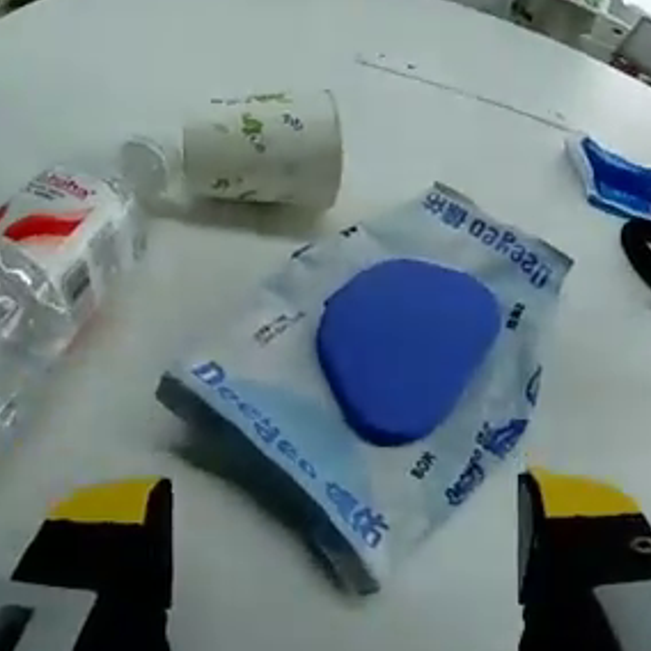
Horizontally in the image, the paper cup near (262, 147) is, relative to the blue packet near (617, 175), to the left.
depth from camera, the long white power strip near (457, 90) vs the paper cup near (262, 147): farther
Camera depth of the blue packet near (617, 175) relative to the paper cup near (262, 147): farther.
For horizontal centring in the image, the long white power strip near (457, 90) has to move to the left.
